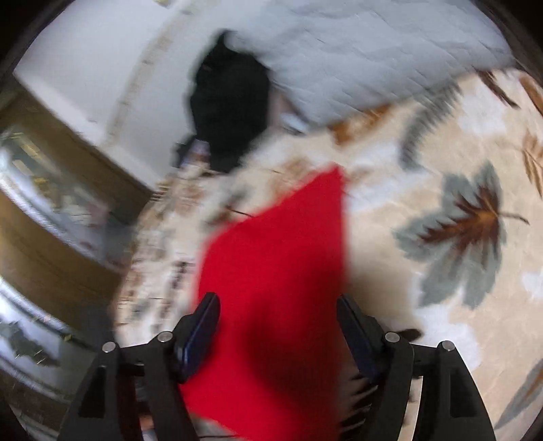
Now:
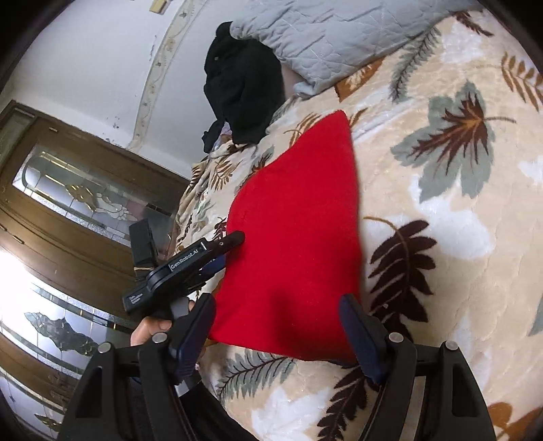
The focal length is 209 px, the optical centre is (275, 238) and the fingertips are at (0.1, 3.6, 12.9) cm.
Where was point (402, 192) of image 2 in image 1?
[400, 292]
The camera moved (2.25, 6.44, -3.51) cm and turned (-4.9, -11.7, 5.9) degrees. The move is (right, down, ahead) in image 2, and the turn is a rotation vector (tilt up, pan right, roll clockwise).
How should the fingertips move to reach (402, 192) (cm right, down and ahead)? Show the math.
Same point in image 1: (400, 292)
Lens distortion: too large to triangulate
Depth by eye ≈ 16.6 cm
Right of the camera ≈ 11.9 cm
Down from the camera ≈ -4.3 cm
Offset = (right, down, depth) - fingertips = (11.9, -4.3, 16.6) - (0.1, 3.6, 12.9) = (11.8, -7.9, 3.7) cm
Would the fingertips close on that exact spot? no
